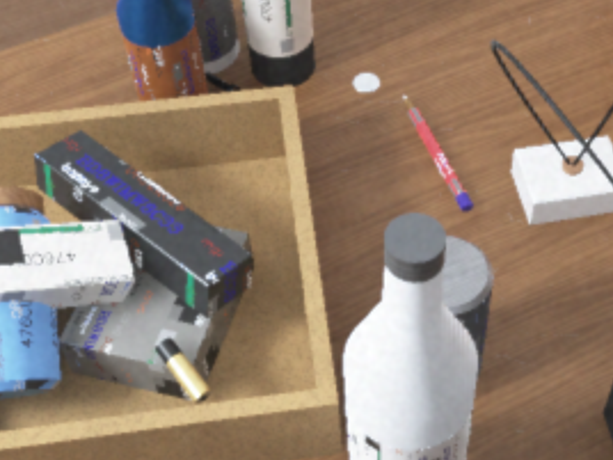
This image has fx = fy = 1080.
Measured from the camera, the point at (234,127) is 917 millimetres away.
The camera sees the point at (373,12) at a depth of 1065 millimetres.
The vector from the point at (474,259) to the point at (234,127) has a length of 278 millimetres.
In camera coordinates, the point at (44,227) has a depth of 779 millimetres.
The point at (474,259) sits 727 millimetres from the camera.
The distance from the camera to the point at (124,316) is 805 millimetres.
